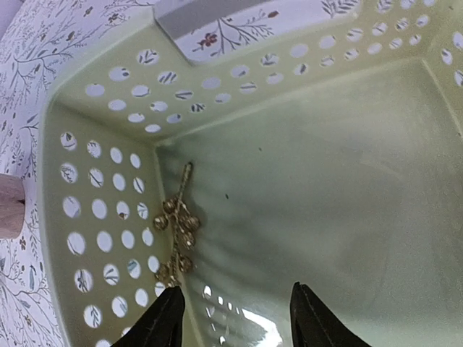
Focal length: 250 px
Moving straight along its axis, the tool tip reaches the level of the golden beaded sprig seen at [184, 224] after 0.052 m.
In the photo, the golden beaded sprig seen at [184, 224] is found to the left of the gripper.
